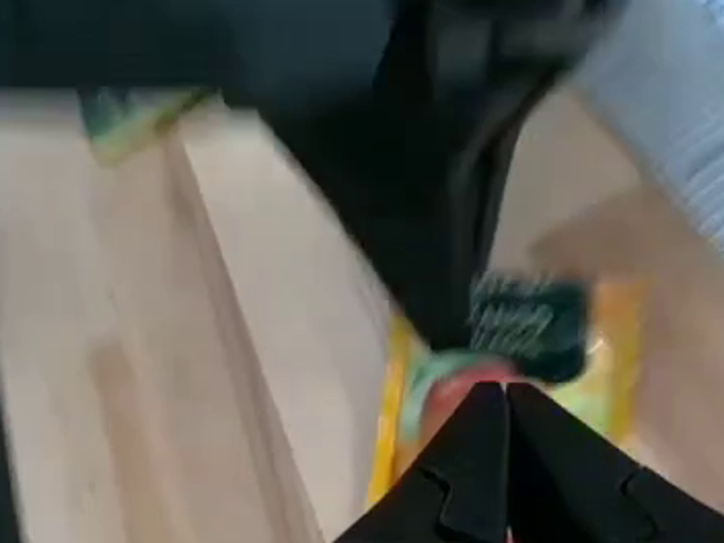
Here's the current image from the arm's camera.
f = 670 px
<question>How far does the point at 60,270 lie from the point of view of this shot? (Unit: inches) Tell me briefly.</question>
<answer>It's roughly 10.3 in from the lens.</answer>
<question>If you stretched a string from the point at 58,171 straight to the point at 140,494, how long would it be? (Unit: inches) Tell me briefly.</question>
<answer>Approximately 5.5 in.</answer>
<question>Of the point at 105,251 and the point at 716,27, which has the smaller depth? Tell me briefly.</question>
<answer>The point at 716,27, it seems.</answer>
